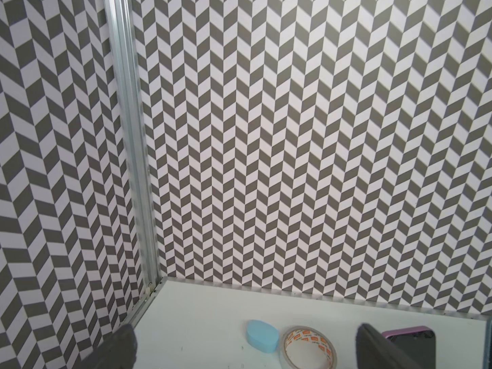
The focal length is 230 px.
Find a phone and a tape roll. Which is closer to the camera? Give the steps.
Phone: at (414, 341), depth ≈ 24.9 cm
Tape roll: at (308, 354), depth ≈ 39.8 cm
Depths: 24.9 < 39.8
Closer to the camera: phone
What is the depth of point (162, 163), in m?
0.502
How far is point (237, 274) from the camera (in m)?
0.573
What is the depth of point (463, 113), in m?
0.399
